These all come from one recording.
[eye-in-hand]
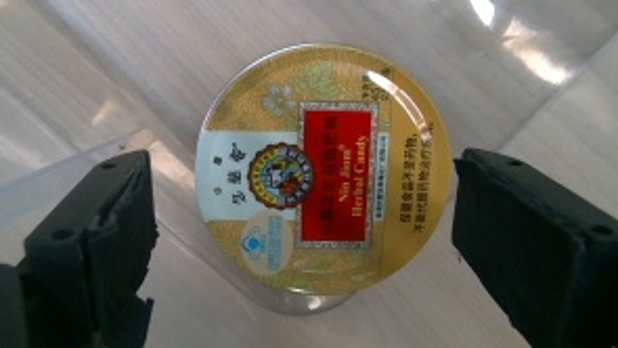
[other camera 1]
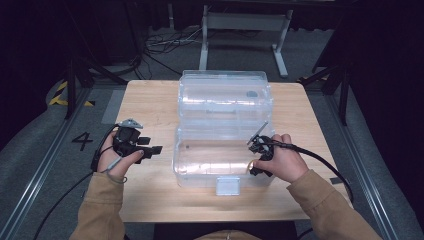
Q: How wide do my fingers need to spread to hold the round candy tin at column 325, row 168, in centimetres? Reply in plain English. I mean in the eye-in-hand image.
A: Something like 6.8 cm.
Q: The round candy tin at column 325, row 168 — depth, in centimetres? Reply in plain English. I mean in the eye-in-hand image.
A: The round candy tin at column 325, row 168 sits about 12.3 cm away.
